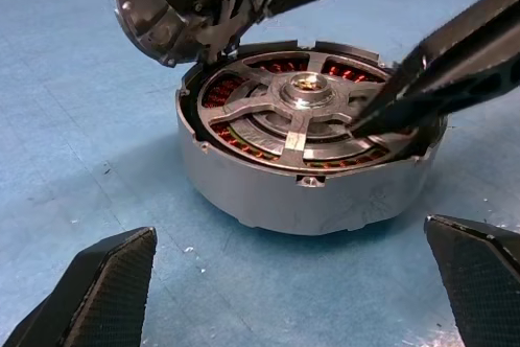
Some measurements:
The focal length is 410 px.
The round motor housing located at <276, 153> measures 0.082 m across.
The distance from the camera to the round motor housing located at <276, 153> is 0.123 m.
